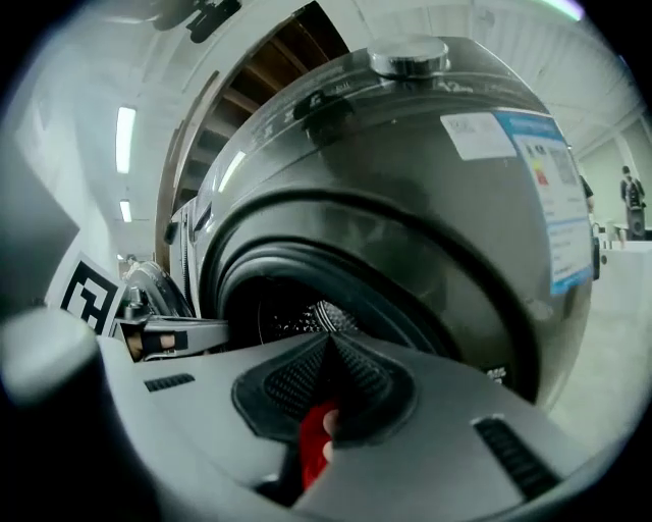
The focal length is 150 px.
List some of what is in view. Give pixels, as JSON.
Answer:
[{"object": "red cloth", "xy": [314, 450]}]

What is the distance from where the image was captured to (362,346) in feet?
0.270

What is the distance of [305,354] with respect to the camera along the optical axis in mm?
75

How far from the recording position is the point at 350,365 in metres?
0.081

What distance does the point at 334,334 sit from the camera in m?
0.098
